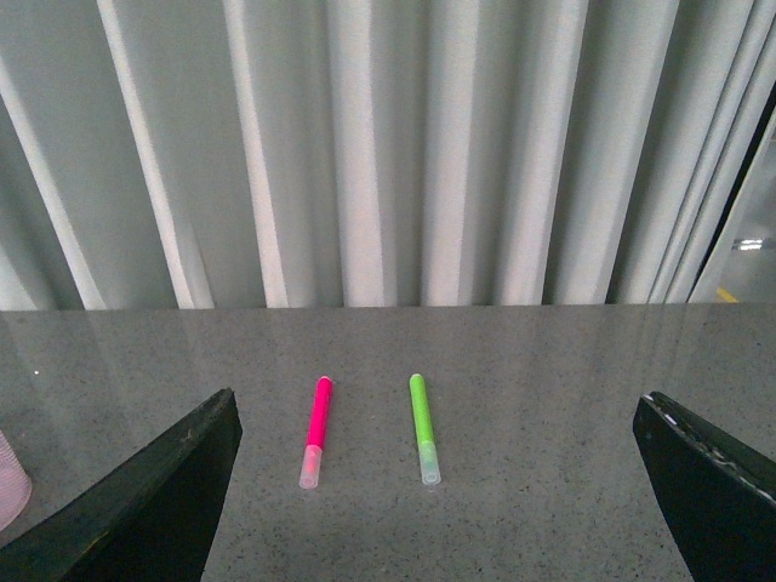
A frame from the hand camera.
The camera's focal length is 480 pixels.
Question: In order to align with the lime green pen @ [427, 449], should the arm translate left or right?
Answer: right

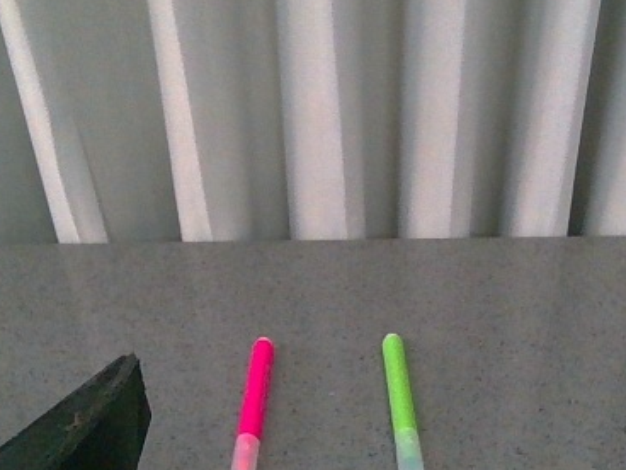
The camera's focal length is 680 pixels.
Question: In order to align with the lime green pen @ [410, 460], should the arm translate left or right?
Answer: right

